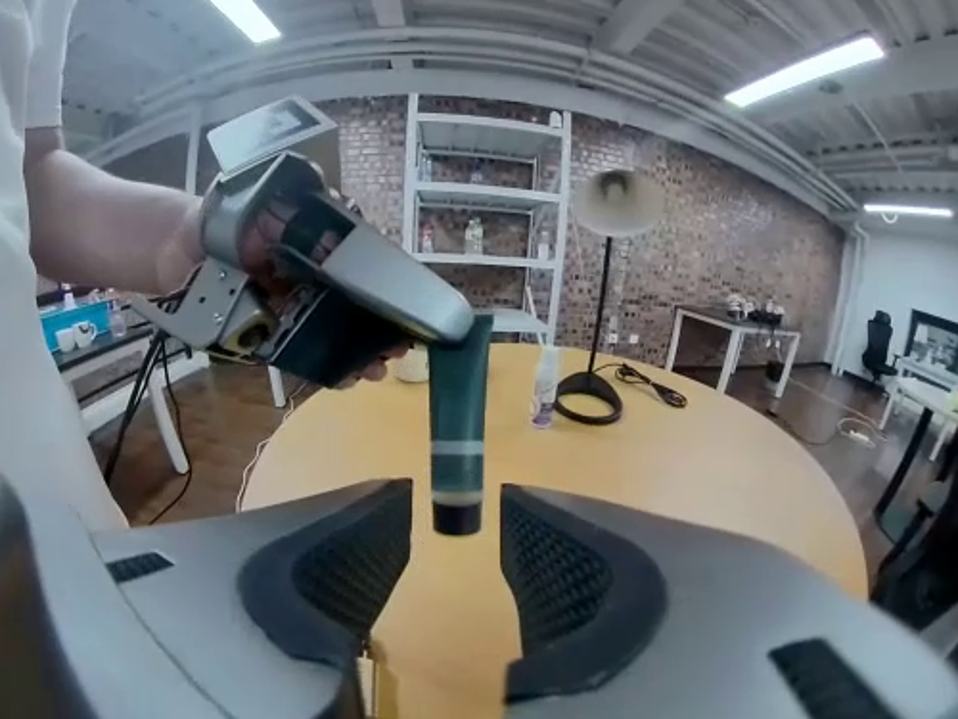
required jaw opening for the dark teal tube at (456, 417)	1.0 inches
